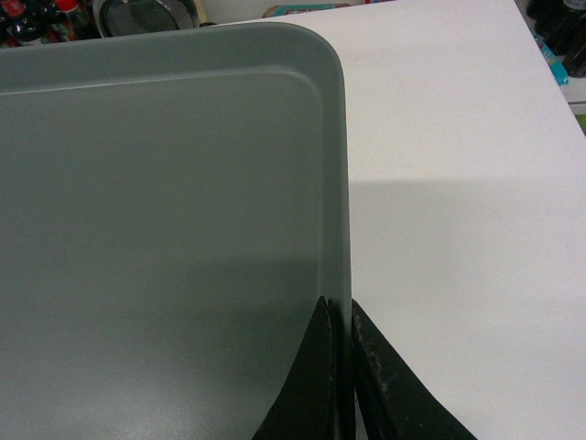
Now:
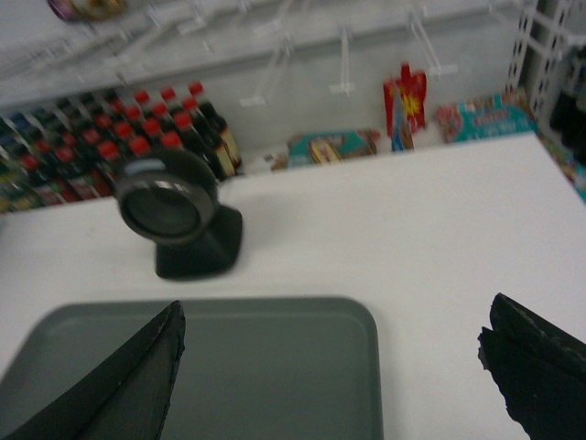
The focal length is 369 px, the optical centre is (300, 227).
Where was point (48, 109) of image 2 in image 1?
out of view
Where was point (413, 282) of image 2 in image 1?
[380, 110]
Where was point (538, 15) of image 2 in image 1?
out of view
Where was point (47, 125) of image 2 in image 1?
out of view
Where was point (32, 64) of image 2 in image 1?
out of view
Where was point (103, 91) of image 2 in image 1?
out of view
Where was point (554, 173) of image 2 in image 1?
[518, 21]
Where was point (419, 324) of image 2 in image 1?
[383, 142]
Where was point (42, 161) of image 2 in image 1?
out of view
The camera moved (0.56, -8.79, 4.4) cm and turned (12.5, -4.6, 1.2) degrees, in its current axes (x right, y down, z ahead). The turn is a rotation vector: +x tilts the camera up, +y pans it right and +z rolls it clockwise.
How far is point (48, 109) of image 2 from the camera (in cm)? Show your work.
In image 1: out of view, so can't triangulate
Depth by eye ≈ 90.9 cm
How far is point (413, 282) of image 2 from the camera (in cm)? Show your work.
In image 1: (380, 110)
Lens distortion: small
Without the rotation = (380, 110) rotated by (-12.5, 4.6, -1.2) degrees = (406, 191)
Disparity in y = 191 - 282 = -91 px
Pixels from centre = 191 - 227 = -36 px
Depth = (focal length × move down - pixels from centre × move ahead) / disparity = (369 × (-8.79) - (-36) × 4.4) / (-91) = (-3243.51 - (-158.4)) / (-91) = -3085.11 / (-91) = 33.9 cm
